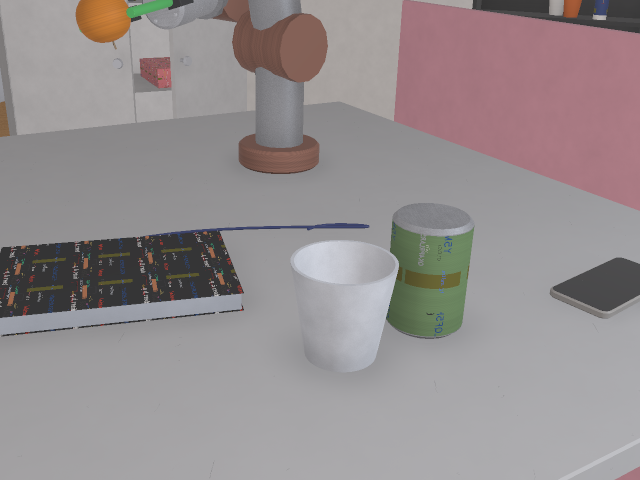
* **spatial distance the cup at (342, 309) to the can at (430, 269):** 0.103 m
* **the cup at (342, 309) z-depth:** 0.574 m
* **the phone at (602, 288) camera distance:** 0.754 m
